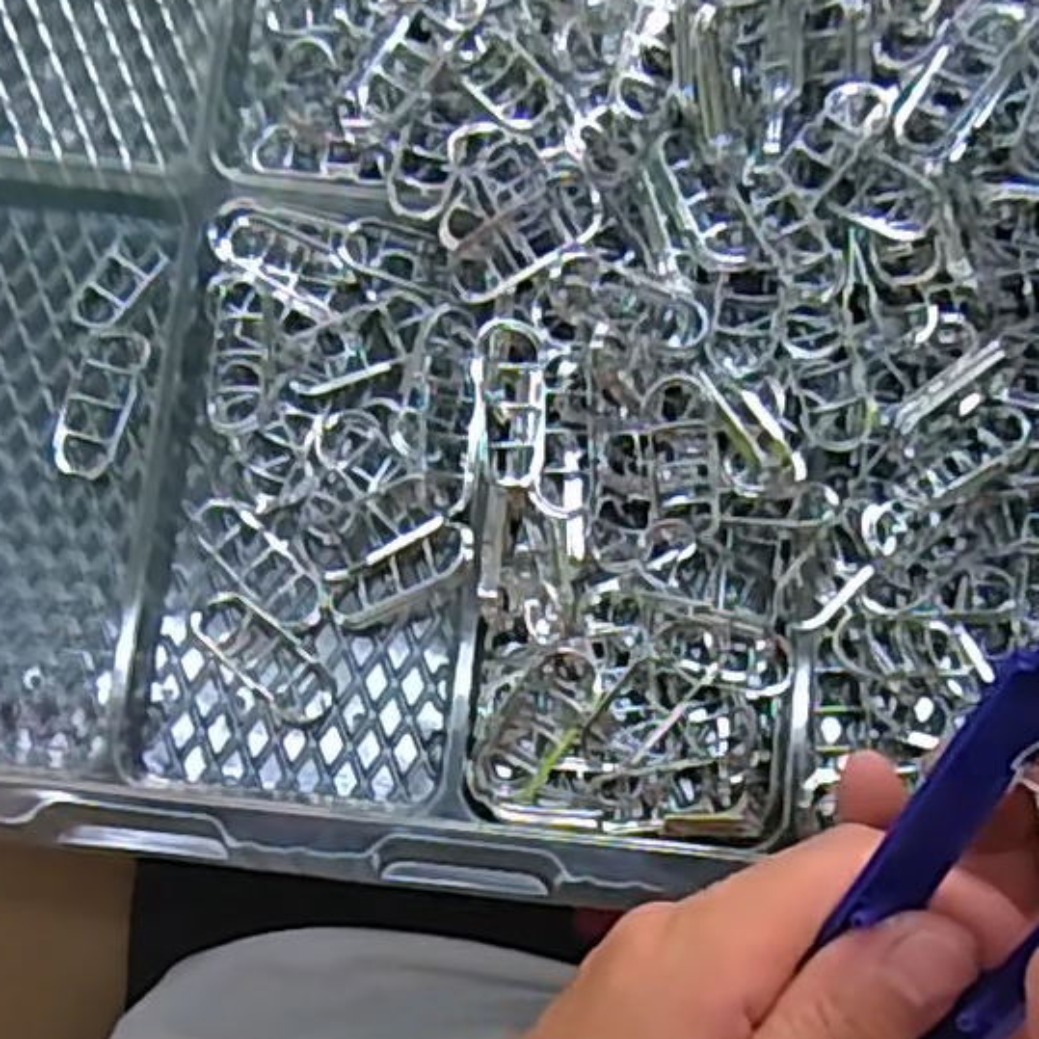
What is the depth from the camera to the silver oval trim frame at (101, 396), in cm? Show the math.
Opposite edges: (119, 329), (78, 480)
Real size across the view ≈ 5.2 cm
Apparent size = √((119 - 78)² + (480 - 329)²) = 156 px
Focal length ≈ 1200 px
Distance from the camera = focal length · real size / apparent size = 1200 · 5.2 / 156 = 40.0 cm
